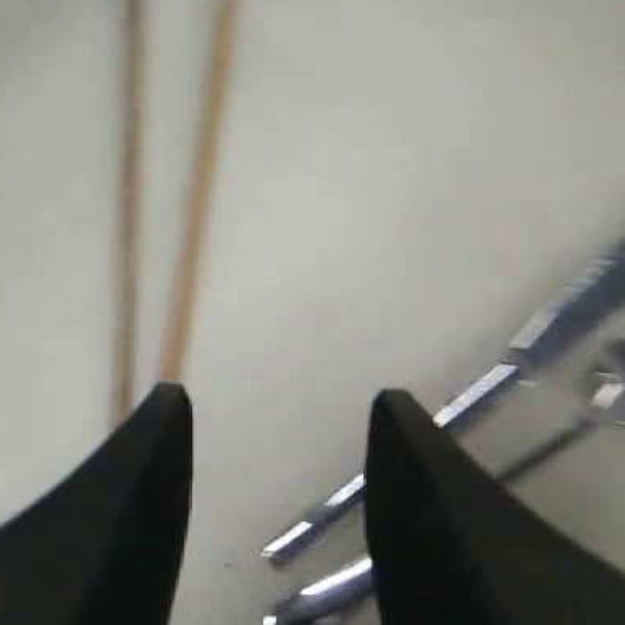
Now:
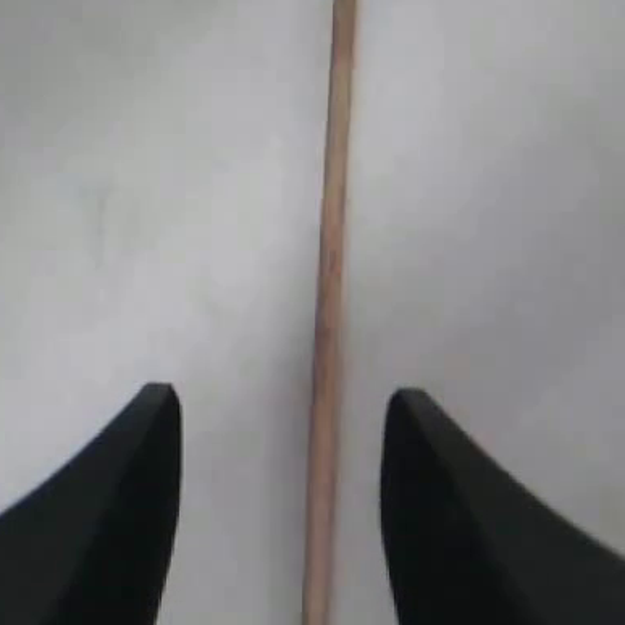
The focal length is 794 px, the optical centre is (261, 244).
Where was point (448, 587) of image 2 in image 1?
on the gripper
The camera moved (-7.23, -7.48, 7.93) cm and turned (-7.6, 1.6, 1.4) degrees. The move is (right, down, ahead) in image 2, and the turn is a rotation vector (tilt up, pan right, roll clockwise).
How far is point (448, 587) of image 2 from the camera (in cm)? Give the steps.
Match in image 1: it moves with the camera, so can't triangulate
Estimated depth ≈ 8.6 cm
